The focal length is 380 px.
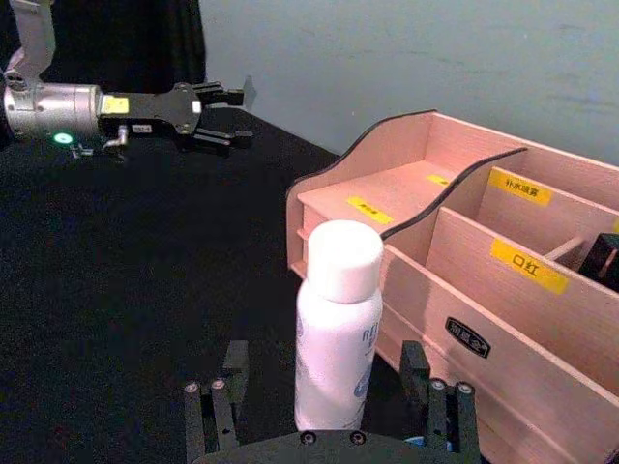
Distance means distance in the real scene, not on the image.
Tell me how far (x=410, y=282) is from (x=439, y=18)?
35.8 centimetres

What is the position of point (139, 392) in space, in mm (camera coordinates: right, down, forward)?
(-118, 114, 267)

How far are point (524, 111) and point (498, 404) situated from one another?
0.320 meters

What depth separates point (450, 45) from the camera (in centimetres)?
45.0

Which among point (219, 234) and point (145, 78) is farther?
point (145, 78)

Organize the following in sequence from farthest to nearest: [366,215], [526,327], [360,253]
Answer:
[366,215] > [526,327] > [360,253]

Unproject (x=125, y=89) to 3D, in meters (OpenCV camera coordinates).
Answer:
(-0.430, -0.338, 0.892)

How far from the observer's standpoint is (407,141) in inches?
15.86

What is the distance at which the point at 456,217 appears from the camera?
28.1cm

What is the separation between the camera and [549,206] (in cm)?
28.0

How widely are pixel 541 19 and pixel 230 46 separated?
0.667 meters

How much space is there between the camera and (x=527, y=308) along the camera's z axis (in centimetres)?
25.3

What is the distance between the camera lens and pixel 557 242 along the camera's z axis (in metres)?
0.283

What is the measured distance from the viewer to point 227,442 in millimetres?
114

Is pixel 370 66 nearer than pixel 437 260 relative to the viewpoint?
No

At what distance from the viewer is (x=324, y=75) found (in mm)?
642

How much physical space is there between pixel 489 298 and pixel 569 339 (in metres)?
0.054

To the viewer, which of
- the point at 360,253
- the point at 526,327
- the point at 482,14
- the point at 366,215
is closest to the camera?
the point at 360,253

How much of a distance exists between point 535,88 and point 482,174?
0.164 m

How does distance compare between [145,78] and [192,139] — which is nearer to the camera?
[192,139]

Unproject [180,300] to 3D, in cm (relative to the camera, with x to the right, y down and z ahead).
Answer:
(-11.6, 6.2, 34.8)

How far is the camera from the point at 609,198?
0.292m

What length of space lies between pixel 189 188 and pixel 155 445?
0.370 m
